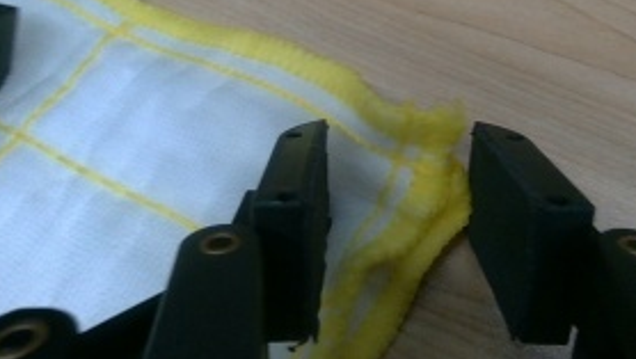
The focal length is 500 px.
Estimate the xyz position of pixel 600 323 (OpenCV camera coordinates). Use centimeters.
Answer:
(3.7, 1.9, 6.3)

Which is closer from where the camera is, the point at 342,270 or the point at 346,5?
the point at 342,270

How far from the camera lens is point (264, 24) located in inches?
5.29

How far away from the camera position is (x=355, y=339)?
0.332ft

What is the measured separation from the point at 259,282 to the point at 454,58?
0.09m

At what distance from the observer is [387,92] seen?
0.12m

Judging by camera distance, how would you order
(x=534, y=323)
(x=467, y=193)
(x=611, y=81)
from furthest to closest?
1. (x=611, y=81)
2. (x=467, y=193)
3. (x=534, y=323)

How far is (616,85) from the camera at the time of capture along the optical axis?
11.7cm

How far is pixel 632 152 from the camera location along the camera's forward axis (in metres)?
0.11

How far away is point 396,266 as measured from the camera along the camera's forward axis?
0.10 meters

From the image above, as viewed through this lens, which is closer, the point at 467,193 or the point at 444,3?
the point at 467,193

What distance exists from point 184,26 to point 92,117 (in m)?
0.03

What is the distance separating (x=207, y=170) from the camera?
0.10 m

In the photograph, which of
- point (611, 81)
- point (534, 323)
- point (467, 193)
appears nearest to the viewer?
point (534, 323)

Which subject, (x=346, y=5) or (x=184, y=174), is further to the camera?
(x=346, y=5)

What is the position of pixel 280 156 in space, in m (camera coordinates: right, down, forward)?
(-0.006, -0.004, 0.082)

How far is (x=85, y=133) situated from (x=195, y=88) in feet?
0.09

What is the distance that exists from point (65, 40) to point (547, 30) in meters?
0.12

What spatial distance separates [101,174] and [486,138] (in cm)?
8.2

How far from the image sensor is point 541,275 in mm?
71

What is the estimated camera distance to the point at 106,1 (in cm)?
13.2

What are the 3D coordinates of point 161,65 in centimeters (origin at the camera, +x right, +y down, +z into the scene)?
(-3.8, -2.8, 12.3)

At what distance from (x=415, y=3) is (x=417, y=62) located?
0.063 feet
